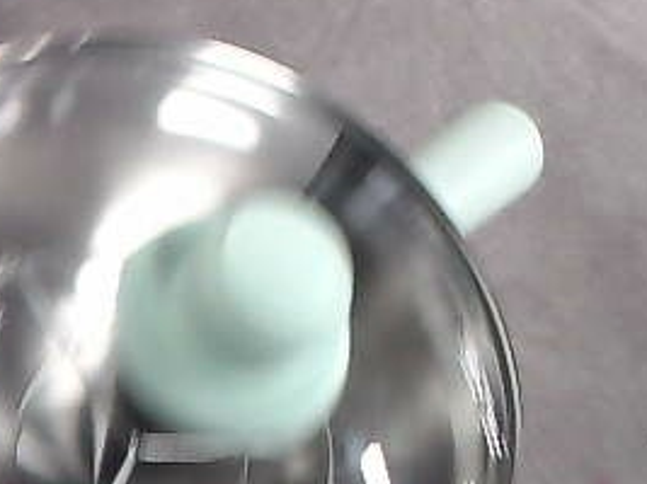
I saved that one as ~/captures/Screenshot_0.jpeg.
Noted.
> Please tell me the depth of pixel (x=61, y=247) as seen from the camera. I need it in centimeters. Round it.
Its depth is about 23 cm.
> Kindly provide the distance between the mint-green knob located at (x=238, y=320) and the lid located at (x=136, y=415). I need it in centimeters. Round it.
Around 3 cm, point to point.
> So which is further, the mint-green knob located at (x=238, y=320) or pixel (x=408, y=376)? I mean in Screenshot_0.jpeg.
I think pixel (x=408, y=376).
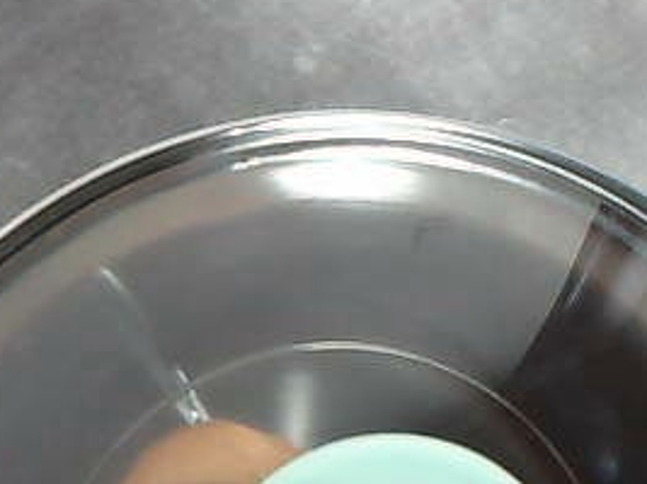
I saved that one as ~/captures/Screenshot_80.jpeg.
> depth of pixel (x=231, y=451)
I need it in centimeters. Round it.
It's roughly 17 cm from the lens.
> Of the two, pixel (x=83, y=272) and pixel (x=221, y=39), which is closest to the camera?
The nearer one is pixel (x=83, y=272).
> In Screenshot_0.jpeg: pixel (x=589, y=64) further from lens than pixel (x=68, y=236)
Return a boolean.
true
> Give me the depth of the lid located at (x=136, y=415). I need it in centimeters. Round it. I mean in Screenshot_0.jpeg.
Roughly 21 cm from the viewpoint.
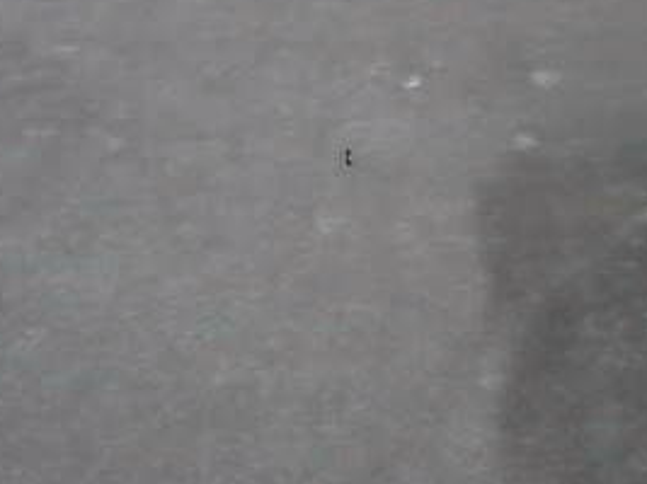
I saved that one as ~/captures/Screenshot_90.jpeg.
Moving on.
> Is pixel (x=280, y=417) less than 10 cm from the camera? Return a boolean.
false
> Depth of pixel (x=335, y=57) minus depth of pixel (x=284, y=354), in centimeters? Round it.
I'd say 21 cm.
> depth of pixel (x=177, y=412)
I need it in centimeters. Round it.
Roughly 32 cm.
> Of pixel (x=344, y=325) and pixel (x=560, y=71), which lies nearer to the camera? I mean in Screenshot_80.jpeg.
Pretty sure it's pixel (x=344, y=325).
